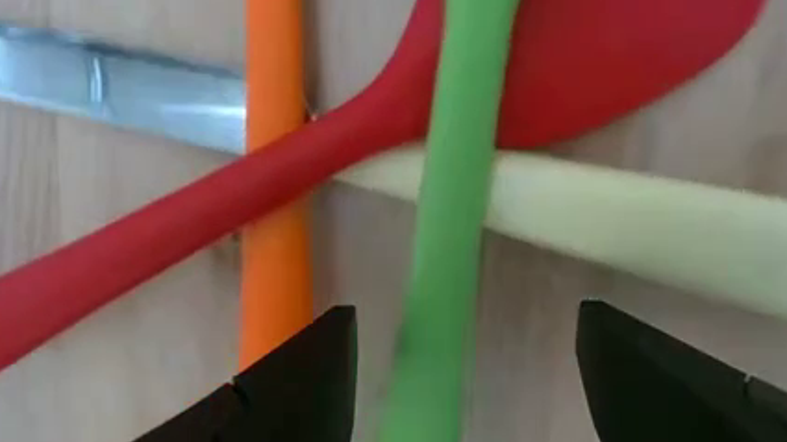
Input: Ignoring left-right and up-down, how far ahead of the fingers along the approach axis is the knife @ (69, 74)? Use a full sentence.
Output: Along the tool axis, the knife @ (69, 74) sits beyond the tool tip by 3 centimeters.
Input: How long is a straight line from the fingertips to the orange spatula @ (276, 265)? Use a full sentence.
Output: The orange spatula @ (276, 265) sits 4 centimeters from the gripper's fingertips.
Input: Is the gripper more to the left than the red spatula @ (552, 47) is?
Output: Yep.
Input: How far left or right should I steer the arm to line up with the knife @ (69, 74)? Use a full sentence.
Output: Measured sideways from the fingers, the position of the knife @ (69, 74) is 8 centimeters left.
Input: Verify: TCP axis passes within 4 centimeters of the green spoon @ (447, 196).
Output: Yep.
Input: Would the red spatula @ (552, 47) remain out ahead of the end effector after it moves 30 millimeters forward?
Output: Nope.
